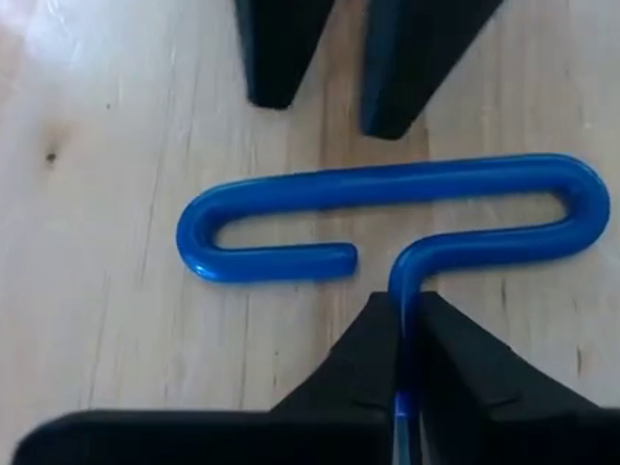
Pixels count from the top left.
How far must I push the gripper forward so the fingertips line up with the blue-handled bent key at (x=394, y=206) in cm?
0.7 cm
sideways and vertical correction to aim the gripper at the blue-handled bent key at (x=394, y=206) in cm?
left: 0.4 cm, then up: 2.4 cm
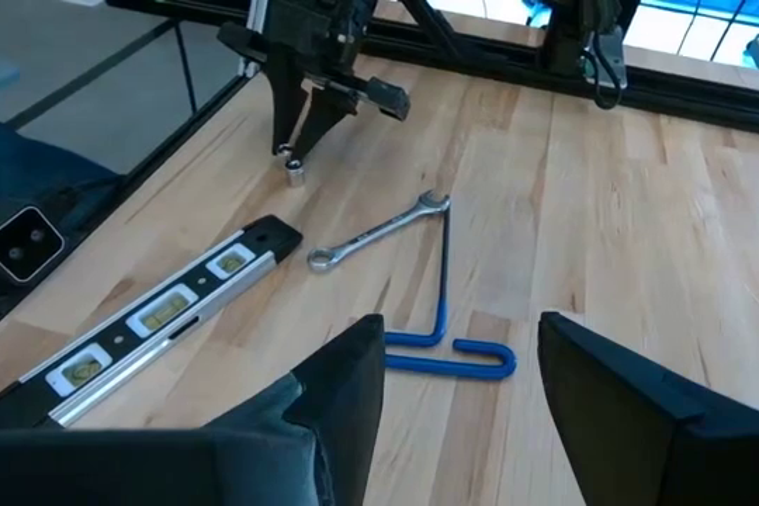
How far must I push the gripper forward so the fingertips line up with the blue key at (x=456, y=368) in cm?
17.0 cm
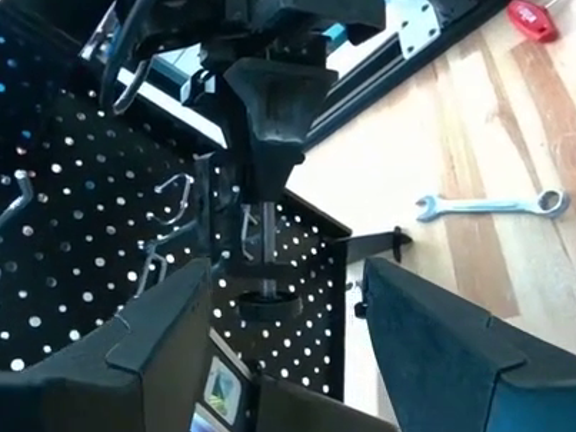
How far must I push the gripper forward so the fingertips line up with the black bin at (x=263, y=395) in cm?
10.2 cm
